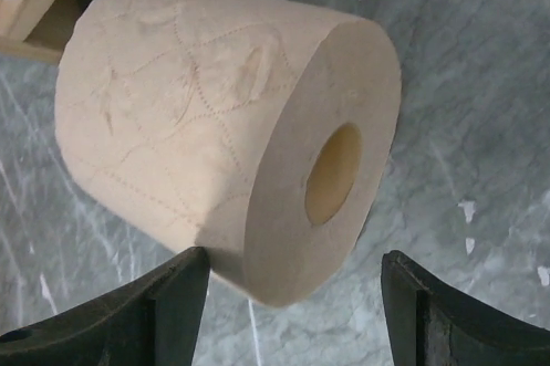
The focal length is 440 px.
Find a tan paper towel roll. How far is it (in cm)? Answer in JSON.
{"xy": [227, 116], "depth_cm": 12.8}
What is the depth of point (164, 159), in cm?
14.0
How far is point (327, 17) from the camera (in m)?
0.136
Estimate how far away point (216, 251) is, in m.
0.141
